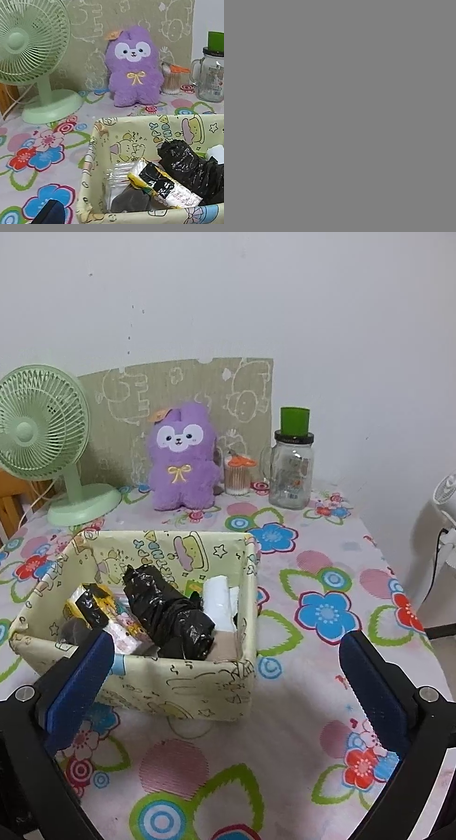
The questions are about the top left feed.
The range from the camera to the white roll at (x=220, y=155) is 9.5 in.
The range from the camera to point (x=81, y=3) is 21.6 in.
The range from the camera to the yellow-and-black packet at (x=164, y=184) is 7.1 in.
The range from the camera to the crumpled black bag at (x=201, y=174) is 7.8 in.
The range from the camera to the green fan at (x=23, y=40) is 14.6 in.
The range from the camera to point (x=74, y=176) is 13.0 in.
